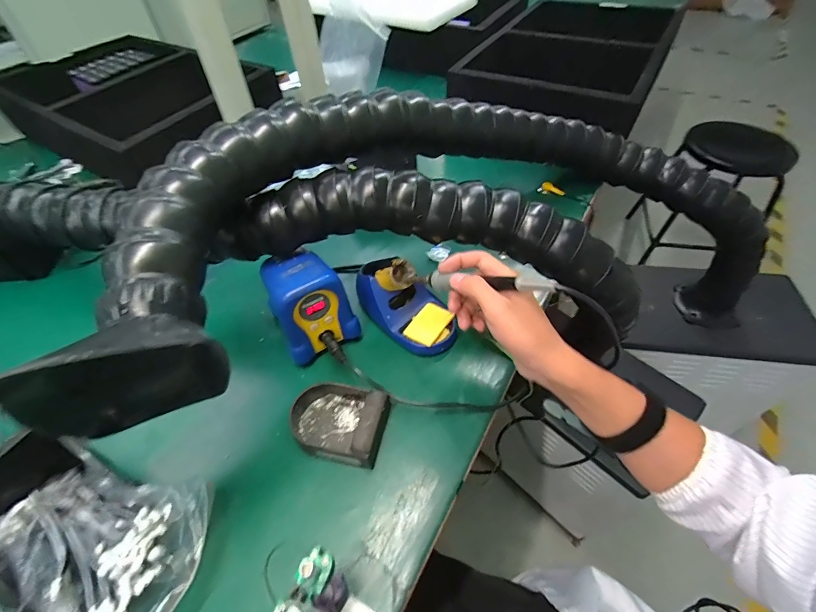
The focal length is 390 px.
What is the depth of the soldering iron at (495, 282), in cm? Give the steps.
Edge pixels: (413, 280), (559, 287)
True size across the line of sight ≈ 14.5 cm
Apparent size = sqrt((559 - 413)^2 + (287 - 280)^2) = 146 px
Distance from the camera = focal length * true size / apparent size = 390 * 14.5 / 146 = 38.7 cm
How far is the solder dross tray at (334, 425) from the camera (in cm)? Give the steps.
Edge pixels: (291, 408), (383, 433)
True size across the line of sight ≈ 10.4 cm
Apparent size = sqrt((383 - 291)^2 + (433 - 408)^2) = 95 px
Distance from the camera = focal length * true size / apparent size = 390 * 10.4 / 95 = 42.7 cm
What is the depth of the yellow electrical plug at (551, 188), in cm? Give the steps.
Edge pixels: (536, 189), (565, 193)
True size across the line of sight ≈ 5.2 cm
Apparent size = sqrt((565 - 536)^2 + (193 - 189)^2) = 29 px
Distance from the camera = focal length * true size / apparent size = 390 * 5.2 / 29 = 69.9 cm
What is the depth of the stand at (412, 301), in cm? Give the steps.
Edge pixels: (363, 265), (444, 352)
True size across the line of sight ≈ 15.3 cm
Apparent size = sqrt((444 - 363)^2 + (352 - 265)^2) = 119 px
Distance from the camera = focal length * true size / apparent size = 390 * 15.3 / 119 = 50.1 cm
